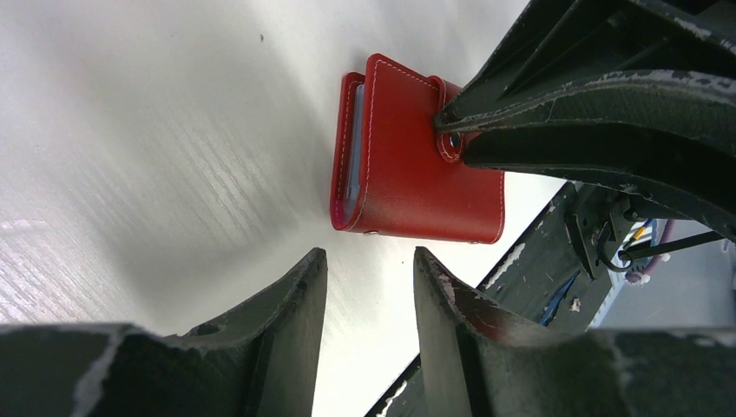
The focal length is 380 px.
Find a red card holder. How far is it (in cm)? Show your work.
Location: (428, 199)
Edge pixels: (414, 236), (428, 77)
Apparent size = √((428 - 414)² + (236 - 77)²) = 160 px
Real size ≈ 7.5 cm
Depth = focal length × real size / apparent size = 380 × 7.5 / 160 = 17.8 cm
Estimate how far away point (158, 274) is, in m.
0.131
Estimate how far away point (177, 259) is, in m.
0.135
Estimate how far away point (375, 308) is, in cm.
18.7
